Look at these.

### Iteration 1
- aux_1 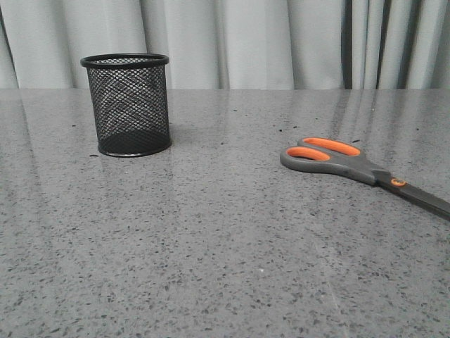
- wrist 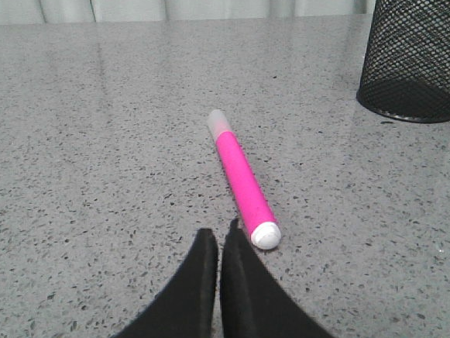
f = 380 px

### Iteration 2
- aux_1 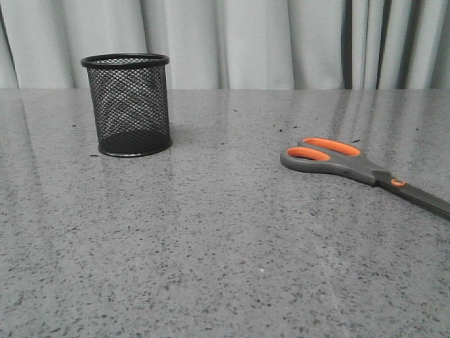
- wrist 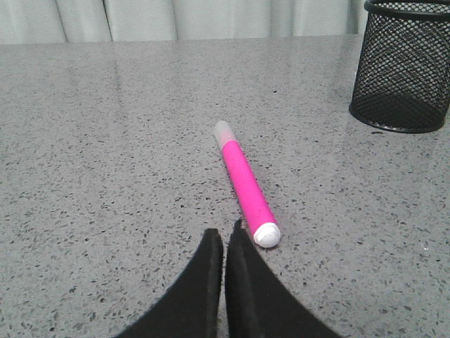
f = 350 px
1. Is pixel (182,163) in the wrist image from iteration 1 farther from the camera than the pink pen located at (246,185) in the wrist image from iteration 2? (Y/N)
Y
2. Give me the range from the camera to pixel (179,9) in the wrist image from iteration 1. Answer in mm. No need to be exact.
578 mm
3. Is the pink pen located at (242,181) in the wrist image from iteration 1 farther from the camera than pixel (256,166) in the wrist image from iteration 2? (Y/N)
N
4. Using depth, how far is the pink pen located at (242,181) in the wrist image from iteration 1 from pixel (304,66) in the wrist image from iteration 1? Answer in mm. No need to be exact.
227 mm
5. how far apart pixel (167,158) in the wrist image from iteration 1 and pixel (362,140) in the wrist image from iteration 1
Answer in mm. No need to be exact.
139 mm
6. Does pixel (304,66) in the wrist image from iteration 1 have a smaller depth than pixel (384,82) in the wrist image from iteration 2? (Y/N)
N
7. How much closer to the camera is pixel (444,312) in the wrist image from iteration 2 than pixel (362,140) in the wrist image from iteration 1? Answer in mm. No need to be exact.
119 mm
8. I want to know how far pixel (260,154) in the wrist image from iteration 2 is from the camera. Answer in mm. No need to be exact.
271 mm
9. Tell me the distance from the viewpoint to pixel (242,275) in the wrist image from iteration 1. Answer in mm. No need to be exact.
87 mm
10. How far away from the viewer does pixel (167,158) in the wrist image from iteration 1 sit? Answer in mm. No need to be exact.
261 mm
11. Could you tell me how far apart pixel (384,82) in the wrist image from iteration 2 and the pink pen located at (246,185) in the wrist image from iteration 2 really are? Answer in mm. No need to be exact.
165 mm
